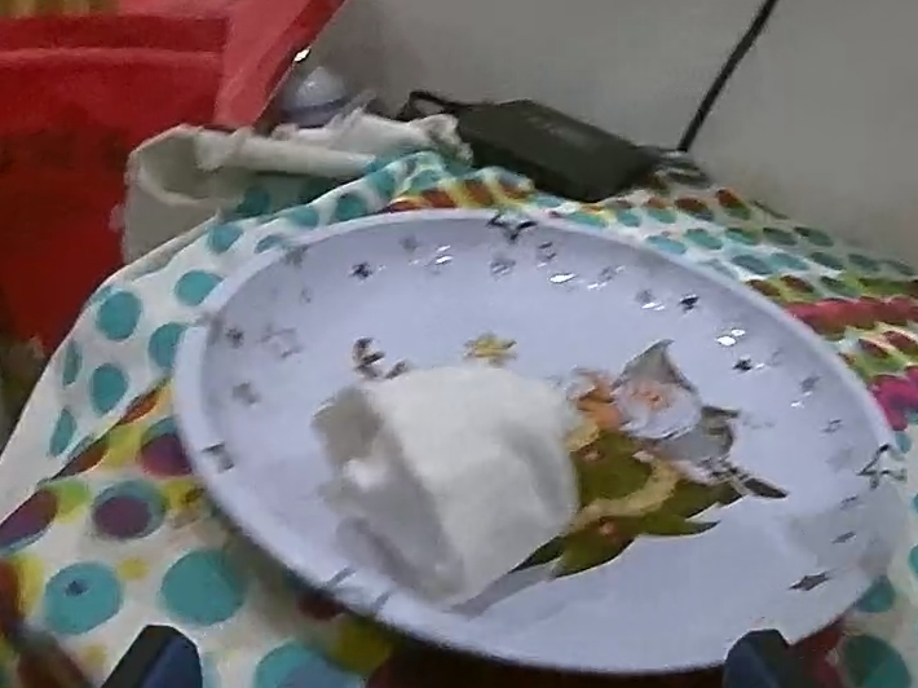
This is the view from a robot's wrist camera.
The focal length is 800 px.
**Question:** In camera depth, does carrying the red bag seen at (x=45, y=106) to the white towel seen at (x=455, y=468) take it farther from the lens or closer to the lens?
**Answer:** closer

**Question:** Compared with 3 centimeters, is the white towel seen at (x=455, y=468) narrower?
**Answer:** no

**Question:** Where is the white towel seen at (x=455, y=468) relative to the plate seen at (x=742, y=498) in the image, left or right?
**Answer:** left

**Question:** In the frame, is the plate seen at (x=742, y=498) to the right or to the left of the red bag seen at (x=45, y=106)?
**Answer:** right

